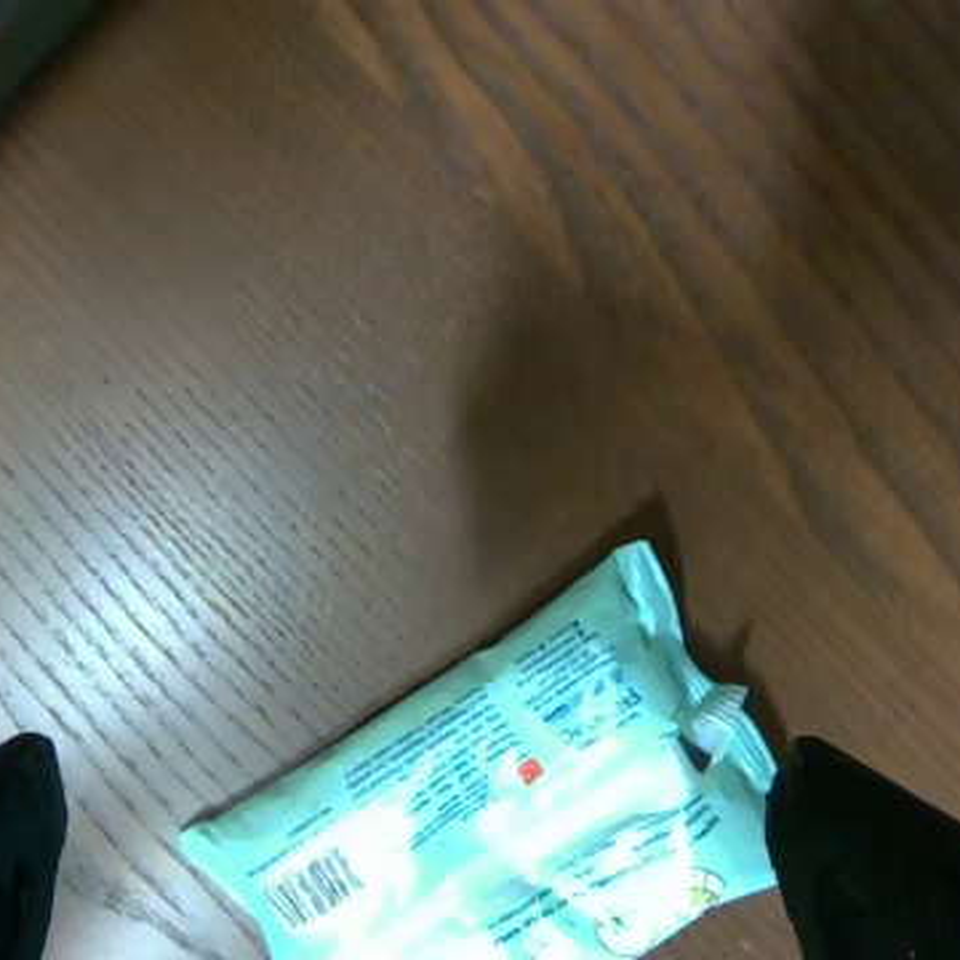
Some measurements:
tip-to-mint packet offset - 17 mm to the right, then 78 mm down, then 73 mm forward.
